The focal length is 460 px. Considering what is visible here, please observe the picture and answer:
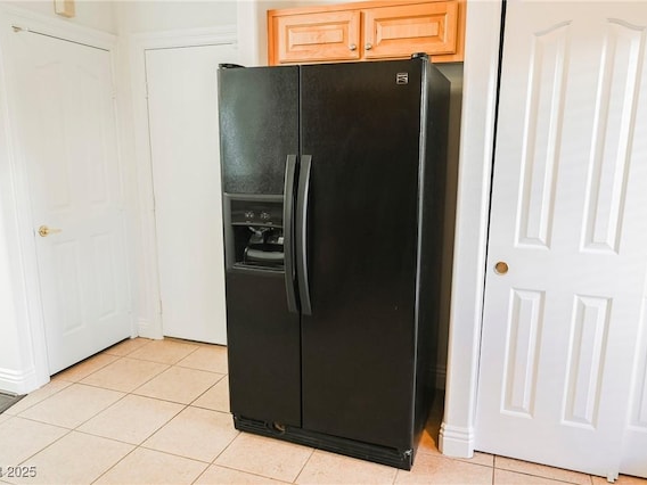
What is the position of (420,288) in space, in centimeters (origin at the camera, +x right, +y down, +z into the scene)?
(42, 20, 200)

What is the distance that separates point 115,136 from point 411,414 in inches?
107

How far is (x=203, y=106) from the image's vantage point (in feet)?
10.4

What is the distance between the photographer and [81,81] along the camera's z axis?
3046 mm

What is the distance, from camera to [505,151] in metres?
1.96

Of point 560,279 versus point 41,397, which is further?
point 41,397

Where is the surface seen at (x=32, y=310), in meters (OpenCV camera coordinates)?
(-1.74, 0.41, 2.83)

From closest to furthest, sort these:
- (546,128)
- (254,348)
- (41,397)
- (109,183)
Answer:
(546,128), (254,348), (41,397), (109,183)

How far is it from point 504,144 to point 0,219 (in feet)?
8.75

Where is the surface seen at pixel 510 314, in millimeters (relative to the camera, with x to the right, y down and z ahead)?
(841, 324, 2060)

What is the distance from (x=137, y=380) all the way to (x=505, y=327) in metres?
2.24

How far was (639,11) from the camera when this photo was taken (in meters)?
1.71

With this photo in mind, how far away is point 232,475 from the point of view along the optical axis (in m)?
2.09

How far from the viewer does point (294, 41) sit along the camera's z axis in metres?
2.48

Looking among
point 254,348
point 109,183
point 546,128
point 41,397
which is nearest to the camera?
point 546,128

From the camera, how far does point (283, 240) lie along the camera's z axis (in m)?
2.12

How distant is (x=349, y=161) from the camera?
1.93m

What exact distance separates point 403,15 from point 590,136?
41.9 inches

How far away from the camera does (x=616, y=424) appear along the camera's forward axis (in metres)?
1.98

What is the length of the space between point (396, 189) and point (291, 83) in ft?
2.09

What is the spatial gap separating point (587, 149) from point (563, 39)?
1.47 ft

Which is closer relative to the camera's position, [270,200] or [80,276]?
[270,200]
